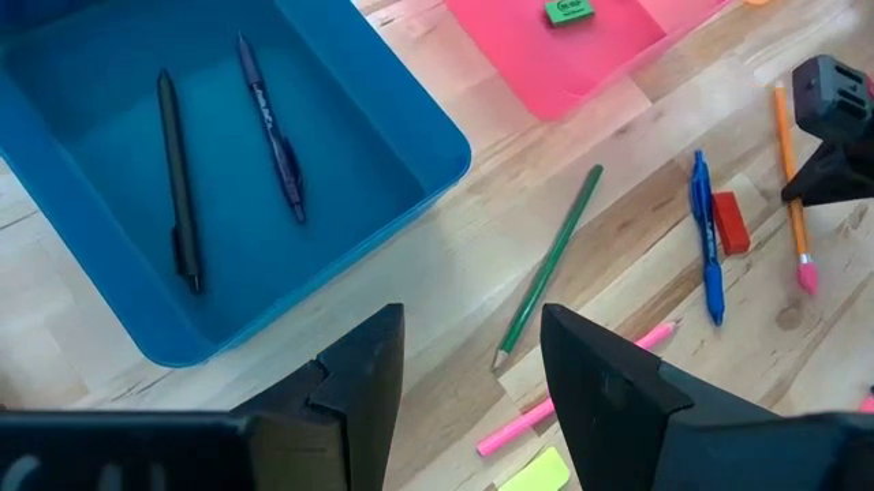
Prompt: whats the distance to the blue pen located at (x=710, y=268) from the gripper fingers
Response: I estimate 11.7 inches.

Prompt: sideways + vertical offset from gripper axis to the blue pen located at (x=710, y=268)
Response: Aligning the claw with the blue pen located at (x=710, y=268) in the gripper frame takes 7.7 inches right and 2.8 inches down.

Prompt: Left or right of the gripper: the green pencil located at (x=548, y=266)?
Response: I'm going with right.

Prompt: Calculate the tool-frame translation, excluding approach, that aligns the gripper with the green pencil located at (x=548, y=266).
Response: It's 2.5 inches right and 2.4 inches down in the gripper's frame.

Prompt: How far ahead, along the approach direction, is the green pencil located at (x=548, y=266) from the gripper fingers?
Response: Looks like 7.4 inches.

